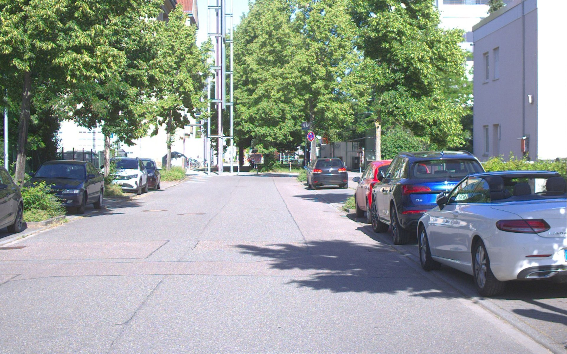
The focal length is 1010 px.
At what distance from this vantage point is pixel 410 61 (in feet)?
93.5

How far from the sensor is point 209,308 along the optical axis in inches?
414

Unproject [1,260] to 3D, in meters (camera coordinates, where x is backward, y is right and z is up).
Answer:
(-15.80, -4.38, -1.35)

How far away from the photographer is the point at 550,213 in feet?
35.0

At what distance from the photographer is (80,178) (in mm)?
27982

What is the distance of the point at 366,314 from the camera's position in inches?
407

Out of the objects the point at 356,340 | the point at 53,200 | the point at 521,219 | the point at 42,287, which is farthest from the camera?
the point at 53,200

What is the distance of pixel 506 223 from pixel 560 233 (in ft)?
2.08

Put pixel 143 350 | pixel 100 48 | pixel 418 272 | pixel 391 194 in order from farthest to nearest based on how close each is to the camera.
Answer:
pixel 100 48, pixel 391 194, pixel 418 272, pixel 143 350

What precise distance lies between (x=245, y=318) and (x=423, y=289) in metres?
3.26

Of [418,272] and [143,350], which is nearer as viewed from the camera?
[143,350]

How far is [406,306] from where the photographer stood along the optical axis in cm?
1086

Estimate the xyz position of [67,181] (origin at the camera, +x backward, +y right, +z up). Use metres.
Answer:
(-27.84, -5.90, -0.21)

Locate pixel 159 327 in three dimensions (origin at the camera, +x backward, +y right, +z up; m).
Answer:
(-9.32, -1.12, -1.41)

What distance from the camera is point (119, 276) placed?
44.0 feet

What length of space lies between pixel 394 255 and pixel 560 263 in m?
6.83

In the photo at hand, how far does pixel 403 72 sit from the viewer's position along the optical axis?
95.6ft

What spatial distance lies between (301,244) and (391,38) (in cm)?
1105

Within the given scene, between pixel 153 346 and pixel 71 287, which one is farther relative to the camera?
pixel 71 287

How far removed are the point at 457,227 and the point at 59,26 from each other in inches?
438

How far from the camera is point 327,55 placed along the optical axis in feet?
214

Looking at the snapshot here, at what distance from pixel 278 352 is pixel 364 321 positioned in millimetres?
1827

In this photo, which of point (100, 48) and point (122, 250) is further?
point (100, 48)
